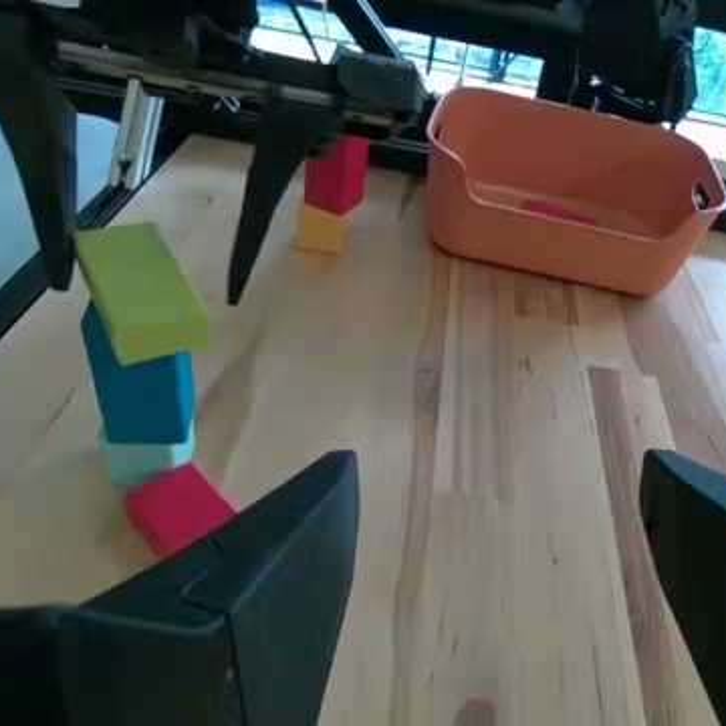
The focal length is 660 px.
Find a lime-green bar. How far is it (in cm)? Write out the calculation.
Location: (148, 303)
Edges: (98, 307), (182, 272)
Apparent size = sqrt((182 - 98)**2 + (307 - 272)**2) = 91 px
Real size ~ 2.9 cm
Distance from the camera = focal length * real size / apparent size = 660 * 2.9 / 91 = 21.0 cm
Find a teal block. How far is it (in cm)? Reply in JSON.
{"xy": [136, 462], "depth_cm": 26.8}
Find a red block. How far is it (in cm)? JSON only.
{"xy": [176, 507], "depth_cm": 26.0}
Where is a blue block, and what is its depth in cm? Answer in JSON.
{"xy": [144, 390], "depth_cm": 24.0}
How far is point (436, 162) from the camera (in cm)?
43.9
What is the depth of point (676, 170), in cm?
51.2
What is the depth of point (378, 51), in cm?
50.0
